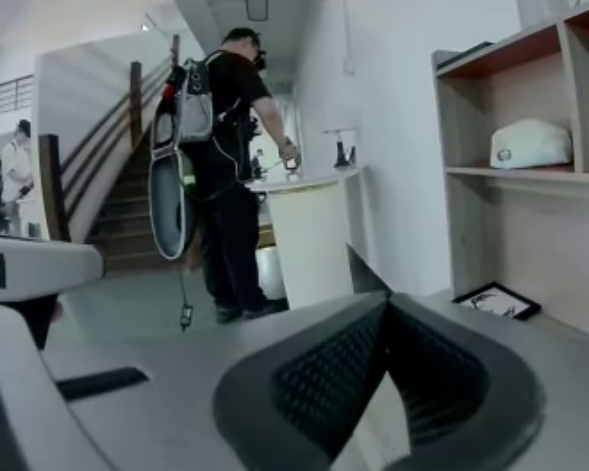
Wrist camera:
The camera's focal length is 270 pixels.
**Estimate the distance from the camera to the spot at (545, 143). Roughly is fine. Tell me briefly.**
Close to 26 cm.

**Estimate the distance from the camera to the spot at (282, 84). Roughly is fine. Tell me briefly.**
Close to 484 cm.

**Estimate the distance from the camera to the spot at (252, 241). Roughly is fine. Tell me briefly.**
Close to 144 cm.

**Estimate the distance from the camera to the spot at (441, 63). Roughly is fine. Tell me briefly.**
Close to 42 cm.

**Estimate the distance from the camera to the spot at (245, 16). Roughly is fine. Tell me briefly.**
Close to 279 cm.

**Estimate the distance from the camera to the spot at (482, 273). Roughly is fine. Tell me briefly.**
Close to 58 cm.

